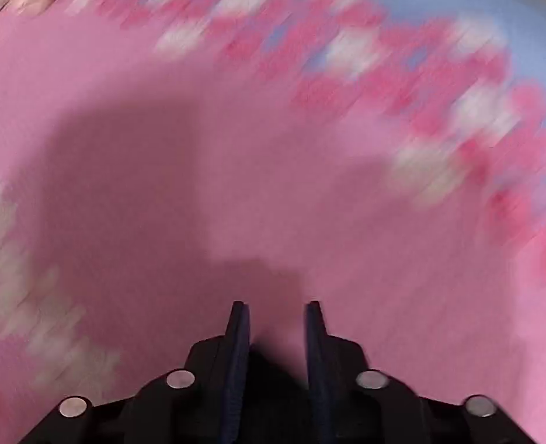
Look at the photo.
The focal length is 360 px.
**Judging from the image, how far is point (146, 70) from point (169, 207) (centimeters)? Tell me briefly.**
That's roughly 11.6 cm.

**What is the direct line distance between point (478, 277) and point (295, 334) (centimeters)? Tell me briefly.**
Somewhere around 9.0 cm.

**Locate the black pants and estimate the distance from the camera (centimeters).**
I can't see the black pants here.

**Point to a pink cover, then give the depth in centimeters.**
(337, 218), 17.1 cm

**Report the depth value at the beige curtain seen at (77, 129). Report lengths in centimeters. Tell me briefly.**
I don't see any beige curtain in this image.

